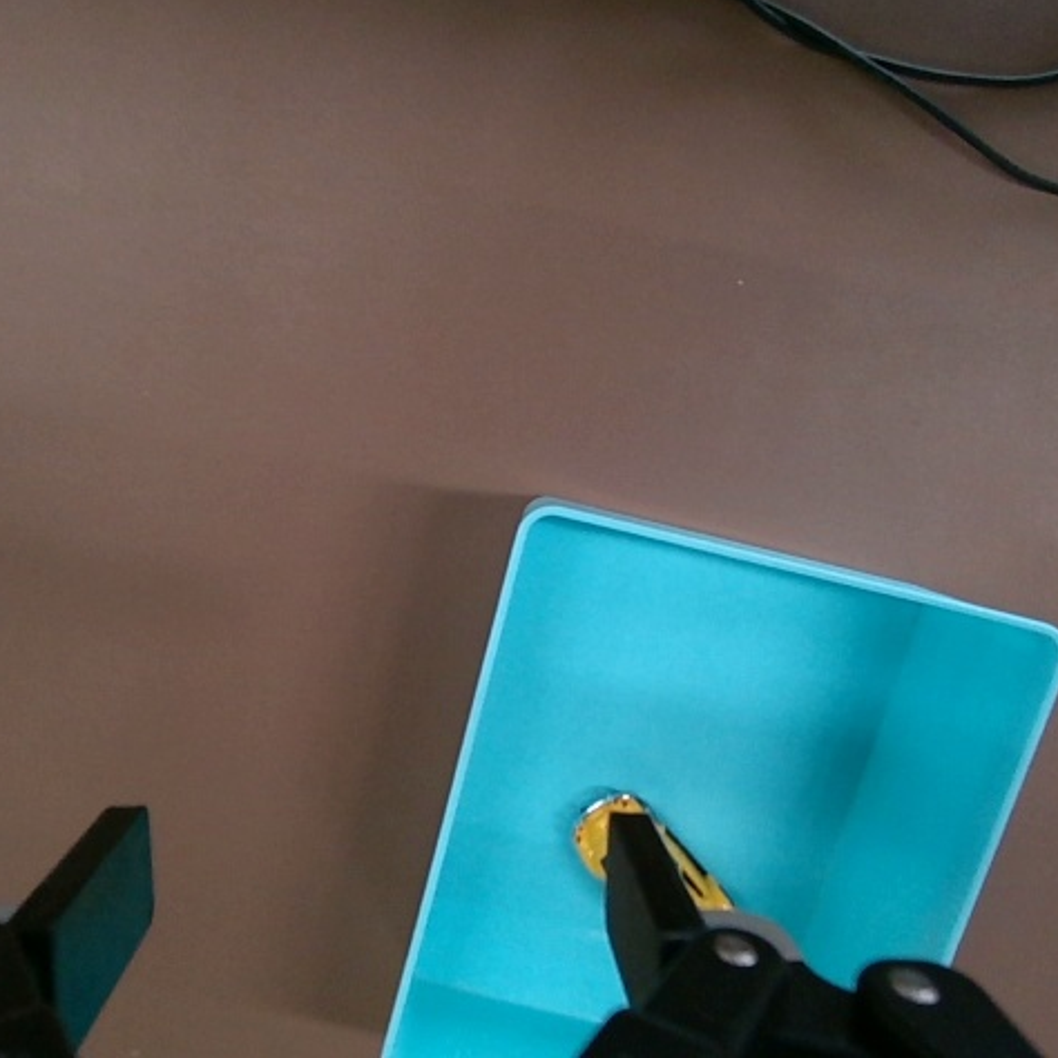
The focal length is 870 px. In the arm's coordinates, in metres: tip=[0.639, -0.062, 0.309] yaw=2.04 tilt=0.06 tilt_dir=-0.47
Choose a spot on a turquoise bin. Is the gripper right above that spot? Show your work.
Turquoise bin: pixel (826, 724)
Spot straight below the gripper: (445, 550)
Error right in the picture ≈ 0.208 m
Error up in the picture ≈ -0.098 m
Picture right, in the arm's axes = (cos(yaw), sin(yaw)) = (cos(2.04), sin(2.04)) = (-0.452, 0.892)
Picture up, in the arm's axes = (-sin(yaw), cos(yaw)) = (-0.892, -0.452)
Move = error right × picture right + error up × picture up = 0.208 × (-0.452, 0.892) + (-0.098) × (-0.892, -0.452) = (-0.007, 0.230) m
Goal = tip + move = (0.639, -0.062) + (-0.007, 0.230) = (0.632, 0.168) m
Length of the move = √((-0.007)² + 0.230²) = 0.230 m
Lined up (within 0.02 m)? 0.230 ≥ 0.02, so no
